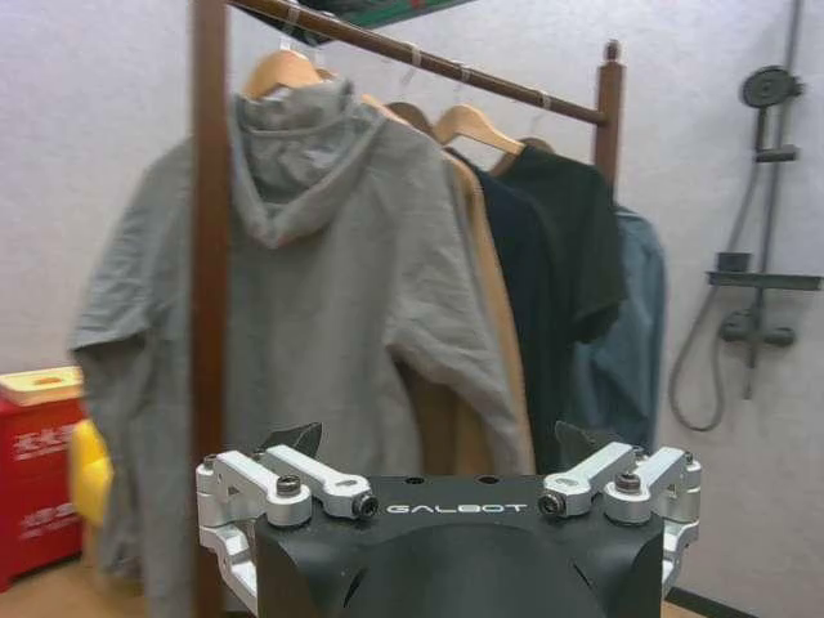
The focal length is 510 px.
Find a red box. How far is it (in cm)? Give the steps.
Pixel: (39, 520)
Endpoints: (41, 406), (41, 565)
Size in the image = 565 − 406 = 159 px
Real size ≈ 51.5 cm
Distance = focal length × real size / size in the image = 510 × 51.5 / 159 = 165.2 cm
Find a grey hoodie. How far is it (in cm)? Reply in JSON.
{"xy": [353, 276], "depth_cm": 56.8}
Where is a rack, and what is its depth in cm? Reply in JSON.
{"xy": [213, 186], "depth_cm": 58.8}
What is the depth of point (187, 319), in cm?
67.2
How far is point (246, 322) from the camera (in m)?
0.656
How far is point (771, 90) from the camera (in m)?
1.346
